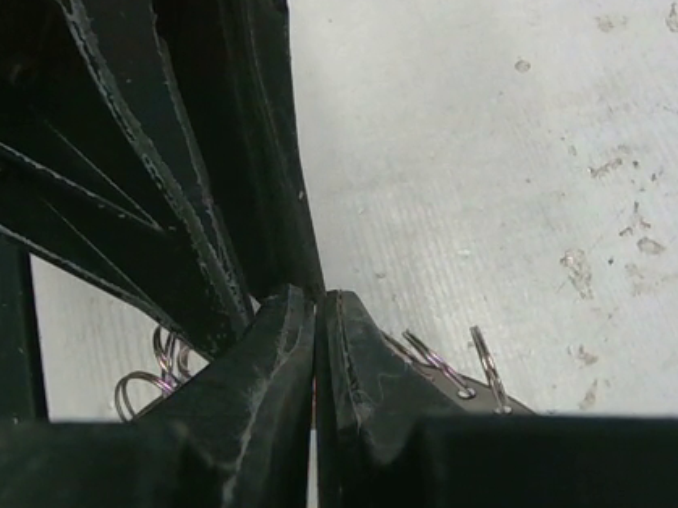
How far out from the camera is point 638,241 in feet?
0.970

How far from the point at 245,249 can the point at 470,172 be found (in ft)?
0.574

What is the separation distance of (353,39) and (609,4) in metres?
0.124

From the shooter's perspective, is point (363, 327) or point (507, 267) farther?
point (507, 267)

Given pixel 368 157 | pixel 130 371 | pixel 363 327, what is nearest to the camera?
pixel 363 327

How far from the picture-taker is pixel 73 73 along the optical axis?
0.147 metres

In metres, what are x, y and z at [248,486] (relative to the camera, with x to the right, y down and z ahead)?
(-0.008, 0.021, 0.064)

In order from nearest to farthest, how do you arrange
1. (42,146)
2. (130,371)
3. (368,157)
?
(42,146) → (130,371) → (368,157)

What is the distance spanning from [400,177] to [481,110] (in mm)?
50

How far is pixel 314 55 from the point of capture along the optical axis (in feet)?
1.094

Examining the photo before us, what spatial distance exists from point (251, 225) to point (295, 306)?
0.097 ft

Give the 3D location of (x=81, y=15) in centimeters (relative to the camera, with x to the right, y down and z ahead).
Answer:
(-4.5, -4.2, 12.0)

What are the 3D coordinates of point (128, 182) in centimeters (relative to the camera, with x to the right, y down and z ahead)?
(-4.6, -1.6, 15.1)

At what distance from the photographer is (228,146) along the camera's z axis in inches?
5.96

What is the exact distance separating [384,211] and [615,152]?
105 mm

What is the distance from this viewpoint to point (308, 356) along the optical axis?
11.5 cm

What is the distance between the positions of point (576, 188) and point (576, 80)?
54 mm

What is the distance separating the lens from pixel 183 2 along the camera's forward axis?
0.141 m

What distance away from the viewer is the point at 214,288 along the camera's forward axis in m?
0.153

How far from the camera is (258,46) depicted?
15.0cm

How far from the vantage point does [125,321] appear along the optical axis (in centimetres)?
29.9

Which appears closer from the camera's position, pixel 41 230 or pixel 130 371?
pixel 41 230
